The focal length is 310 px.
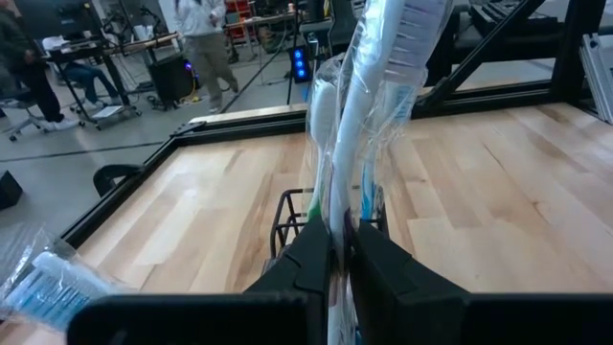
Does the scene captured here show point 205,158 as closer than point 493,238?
No

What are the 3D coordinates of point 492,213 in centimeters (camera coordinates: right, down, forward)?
(20.6, 4.2, 34.6)

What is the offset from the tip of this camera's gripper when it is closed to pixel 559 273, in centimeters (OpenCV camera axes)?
(20.9, 6.7, 15.9)

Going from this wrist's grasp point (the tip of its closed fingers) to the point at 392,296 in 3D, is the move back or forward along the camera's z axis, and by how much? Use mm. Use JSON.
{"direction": "back", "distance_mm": 49}

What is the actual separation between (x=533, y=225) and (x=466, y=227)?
0.064 metres

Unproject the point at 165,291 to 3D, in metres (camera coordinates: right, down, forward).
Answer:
(-0.152, 0.123, 0.325)

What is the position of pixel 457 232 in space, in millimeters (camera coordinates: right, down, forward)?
(159, 61, 331)

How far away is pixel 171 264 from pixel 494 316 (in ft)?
1.250

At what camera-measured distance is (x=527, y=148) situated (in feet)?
1.463

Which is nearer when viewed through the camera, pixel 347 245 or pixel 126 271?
pixel 347 245

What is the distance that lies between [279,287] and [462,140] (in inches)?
20.11

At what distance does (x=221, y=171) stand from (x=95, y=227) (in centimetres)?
19.9

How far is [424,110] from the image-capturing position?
0.579m

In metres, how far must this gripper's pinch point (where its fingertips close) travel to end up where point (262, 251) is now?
0.258

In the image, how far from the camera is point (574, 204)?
0.335 m

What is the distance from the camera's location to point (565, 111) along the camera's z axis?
526mm

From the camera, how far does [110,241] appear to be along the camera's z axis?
411 mm

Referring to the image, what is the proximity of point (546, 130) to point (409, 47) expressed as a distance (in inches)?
20.47

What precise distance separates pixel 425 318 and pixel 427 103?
58.5cm

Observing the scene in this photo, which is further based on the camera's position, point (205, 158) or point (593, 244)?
point (205, 158)

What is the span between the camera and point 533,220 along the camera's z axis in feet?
1.068

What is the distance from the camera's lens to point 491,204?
358 mm

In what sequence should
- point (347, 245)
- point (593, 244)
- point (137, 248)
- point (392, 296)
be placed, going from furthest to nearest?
point (137, 248)
point (593, 244)
point (347, 245)
point (392, 296)

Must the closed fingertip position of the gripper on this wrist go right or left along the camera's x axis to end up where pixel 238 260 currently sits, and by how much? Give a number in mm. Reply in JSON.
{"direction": "left", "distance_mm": 88}

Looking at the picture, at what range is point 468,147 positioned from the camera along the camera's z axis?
476 mm

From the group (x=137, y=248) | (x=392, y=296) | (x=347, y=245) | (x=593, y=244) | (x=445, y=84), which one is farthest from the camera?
(x=445, y=84)

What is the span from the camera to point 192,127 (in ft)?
2.258
